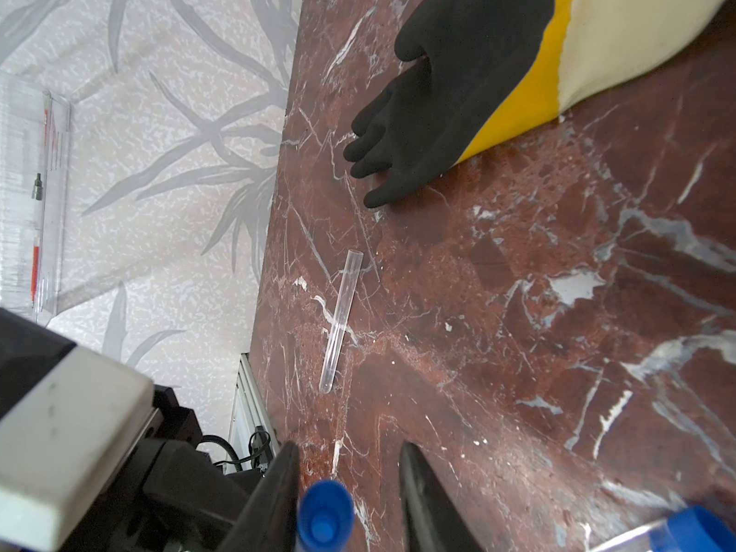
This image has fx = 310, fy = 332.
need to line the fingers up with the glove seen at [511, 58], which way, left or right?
right

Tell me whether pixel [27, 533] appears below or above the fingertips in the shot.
below

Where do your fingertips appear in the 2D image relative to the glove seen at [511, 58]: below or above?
below

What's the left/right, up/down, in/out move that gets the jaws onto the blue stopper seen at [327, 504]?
0.6 centimeters left, 0.3 centimeters down and 1.2 centimeters back

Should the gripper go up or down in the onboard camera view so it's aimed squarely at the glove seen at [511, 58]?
up

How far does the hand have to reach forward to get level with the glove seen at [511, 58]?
approx. 12.8 centimeters

